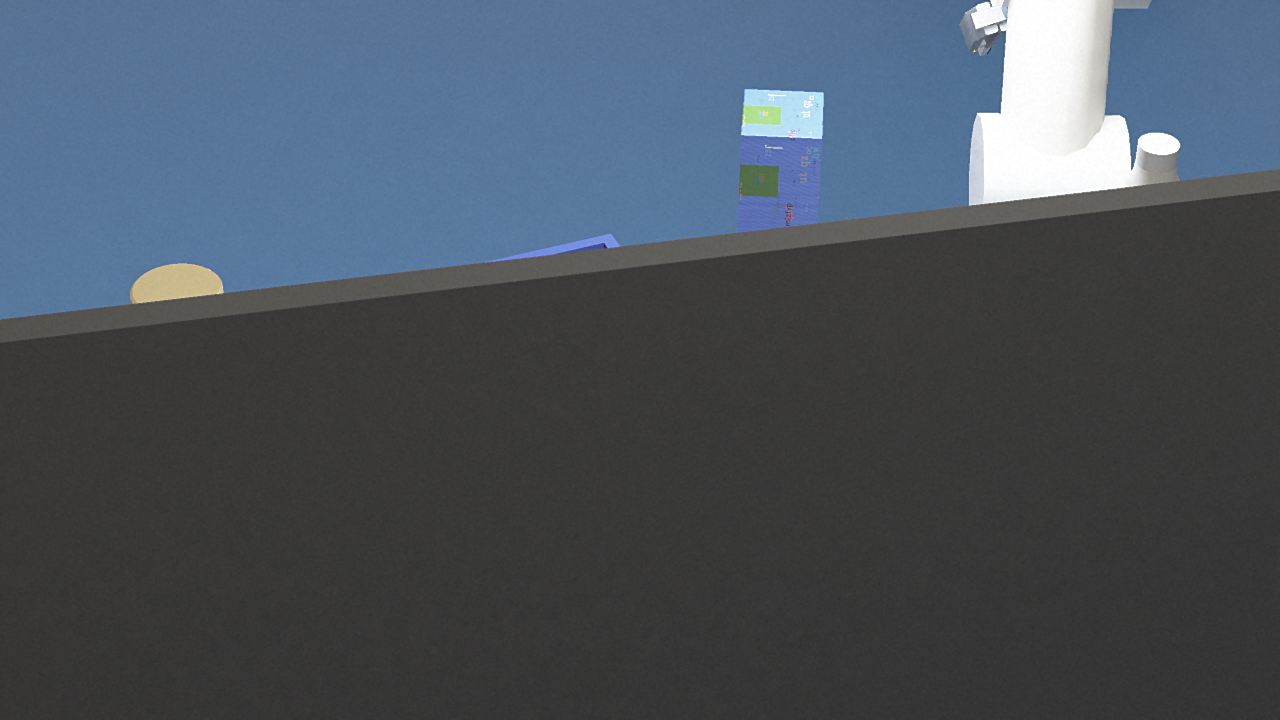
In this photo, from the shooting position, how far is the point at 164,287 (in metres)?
2.075

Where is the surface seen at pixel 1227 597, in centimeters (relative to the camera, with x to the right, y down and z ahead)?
(35.7, 14.4, 156.8)

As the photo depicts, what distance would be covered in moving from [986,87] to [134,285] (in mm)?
2215

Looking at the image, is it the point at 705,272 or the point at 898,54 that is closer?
the point at 705,272

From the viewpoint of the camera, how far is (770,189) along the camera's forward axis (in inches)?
82.94

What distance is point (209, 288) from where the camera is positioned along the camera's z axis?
2.074 metres

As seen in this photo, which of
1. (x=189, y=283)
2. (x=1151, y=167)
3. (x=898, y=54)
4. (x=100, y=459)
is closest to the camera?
(x=100, y=459)

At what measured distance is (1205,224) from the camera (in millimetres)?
1393

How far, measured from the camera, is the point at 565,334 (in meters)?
1.343

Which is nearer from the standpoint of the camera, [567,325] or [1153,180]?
[567,325]

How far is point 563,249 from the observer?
6.913ft

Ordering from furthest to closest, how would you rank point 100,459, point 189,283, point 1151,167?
point 189,283
point 1151,167
point 100,459

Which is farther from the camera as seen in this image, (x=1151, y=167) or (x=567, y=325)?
(x=1151, y=167)

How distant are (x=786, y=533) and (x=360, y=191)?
7.906 feet

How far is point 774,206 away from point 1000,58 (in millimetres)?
2085

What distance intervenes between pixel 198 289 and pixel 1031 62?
0.687 meters

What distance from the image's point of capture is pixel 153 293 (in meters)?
2.068

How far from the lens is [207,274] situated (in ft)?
6.857

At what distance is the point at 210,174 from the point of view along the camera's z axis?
150.67 inches

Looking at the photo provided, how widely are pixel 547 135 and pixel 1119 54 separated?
942 mm

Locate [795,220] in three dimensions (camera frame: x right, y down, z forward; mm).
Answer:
(128, -115, 2123)

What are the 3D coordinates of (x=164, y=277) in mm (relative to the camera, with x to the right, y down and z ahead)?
(-384, -67, 2086)

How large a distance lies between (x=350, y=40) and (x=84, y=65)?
421mm
